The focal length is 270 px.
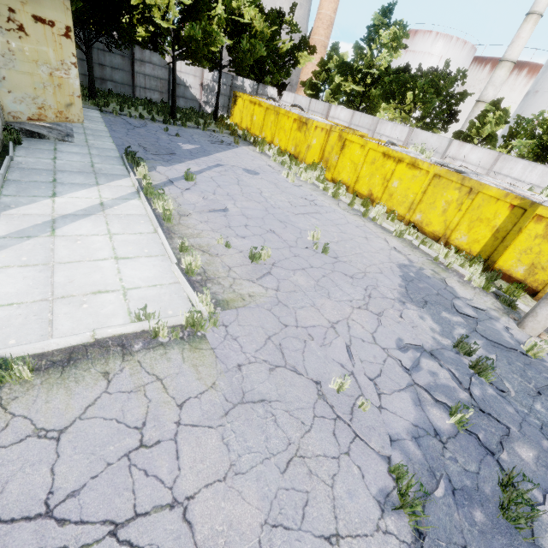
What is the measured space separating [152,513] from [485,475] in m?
4.16

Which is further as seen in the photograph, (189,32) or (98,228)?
(189,32)

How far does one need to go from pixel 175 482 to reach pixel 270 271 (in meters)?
4.29

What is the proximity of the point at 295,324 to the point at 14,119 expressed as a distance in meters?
12.1

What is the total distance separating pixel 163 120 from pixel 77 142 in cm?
844

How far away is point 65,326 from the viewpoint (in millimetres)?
3973

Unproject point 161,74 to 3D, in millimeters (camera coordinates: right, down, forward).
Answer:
(-9721, -17262, 23656)

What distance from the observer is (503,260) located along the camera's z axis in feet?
31.4

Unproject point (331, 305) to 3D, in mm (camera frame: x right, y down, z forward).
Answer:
(1268, 686, 6012)

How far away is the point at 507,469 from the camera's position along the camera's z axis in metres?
3.80

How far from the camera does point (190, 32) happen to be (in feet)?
56.9

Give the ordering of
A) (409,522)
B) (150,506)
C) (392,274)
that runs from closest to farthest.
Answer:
(150,506)
(409,522)
(392,274)

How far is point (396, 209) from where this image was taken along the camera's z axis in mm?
12641

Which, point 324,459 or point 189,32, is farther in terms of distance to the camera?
point 189,32

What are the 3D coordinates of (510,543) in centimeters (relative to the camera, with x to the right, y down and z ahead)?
(262, 298, 303)

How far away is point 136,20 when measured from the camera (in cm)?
1507

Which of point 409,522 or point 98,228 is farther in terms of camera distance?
point 98,228

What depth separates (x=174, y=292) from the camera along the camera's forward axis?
5.12m

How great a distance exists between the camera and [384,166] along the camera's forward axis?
42.4 feet

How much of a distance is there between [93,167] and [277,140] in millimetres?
13484

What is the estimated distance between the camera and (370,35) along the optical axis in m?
22.6

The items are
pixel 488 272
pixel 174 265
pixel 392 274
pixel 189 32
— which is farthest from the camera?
pixel 189 32

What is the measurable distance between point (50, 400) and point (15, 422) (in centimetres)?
32
